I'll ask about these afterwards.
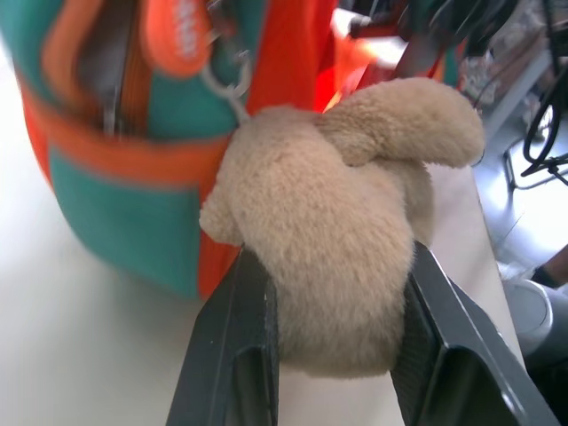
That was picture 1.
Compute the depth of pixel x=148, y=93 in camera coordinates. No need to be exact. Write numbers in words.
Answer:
three inches
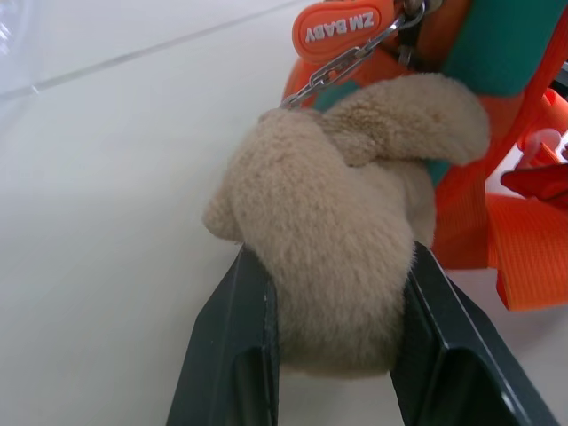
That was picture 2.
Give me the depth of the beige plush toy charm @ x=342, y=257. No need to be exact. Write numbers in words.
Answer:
three inches
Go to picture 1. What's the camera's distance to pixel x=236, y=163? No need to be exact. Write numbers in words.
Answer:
three inches
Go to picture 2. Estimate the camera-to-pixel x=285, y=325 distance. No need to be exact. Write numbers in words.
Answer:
three inches
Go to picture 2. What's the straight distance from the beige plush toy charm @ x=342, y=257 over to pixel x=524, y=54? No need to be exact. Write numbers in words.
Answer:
three inches
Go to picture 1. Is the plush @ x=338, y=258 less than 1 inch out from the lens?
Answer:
no
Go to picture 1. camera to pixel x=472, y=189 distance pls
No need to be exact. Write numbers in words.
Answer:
thirteen inches
